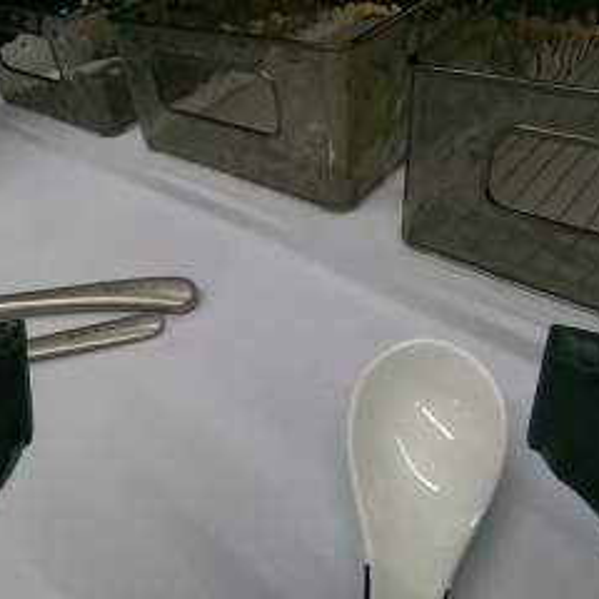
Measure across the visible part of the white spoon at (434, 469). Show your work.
Real span ≈ 3.8 cm
Edge pixels: (350, 469), (500, 469)
Span in the image = 500 - 350 = 150 px
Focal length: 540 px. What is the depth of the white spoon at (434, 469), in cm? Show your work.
Distance = focal length × real span / span in the image = 540 × 3.8 / 150 = 13.7 cm
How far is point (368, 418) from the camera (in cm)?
15.8
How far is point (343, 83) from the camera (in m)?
0.213
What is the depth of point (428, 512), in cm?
13.7
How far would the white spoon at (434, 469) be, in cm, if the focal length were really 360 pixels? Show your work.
Distance = focal length × real span / span in the image = 360 × 3.8 / 150 = 9.1 cm
